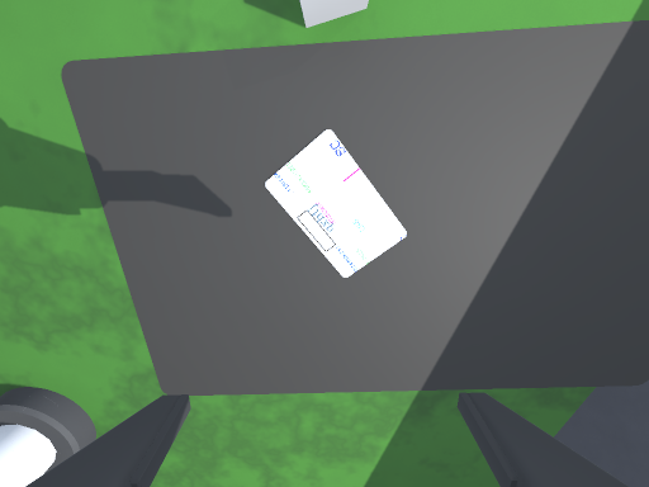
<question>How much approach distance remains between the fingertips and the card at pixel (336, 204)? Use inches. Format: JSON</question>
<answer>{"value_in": 4.5}</answer>
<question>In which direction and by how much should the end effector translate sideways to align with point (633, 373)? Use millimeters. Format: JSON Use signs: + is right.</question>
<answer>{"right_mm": 247}</answer>
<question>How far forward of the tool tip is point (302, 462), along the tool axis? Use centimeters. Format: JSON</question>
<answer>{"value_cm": 12.9}</answer>
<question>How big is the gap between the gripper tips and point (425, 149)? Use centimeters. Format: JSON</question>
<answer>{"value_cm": 14.9}</answer>
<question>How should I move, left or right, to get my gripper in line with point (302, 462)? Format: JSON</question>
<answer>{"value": "left"}</answer>
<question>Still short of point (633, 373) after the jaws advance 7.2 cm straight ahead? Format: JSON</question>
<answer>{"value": true}</answer>
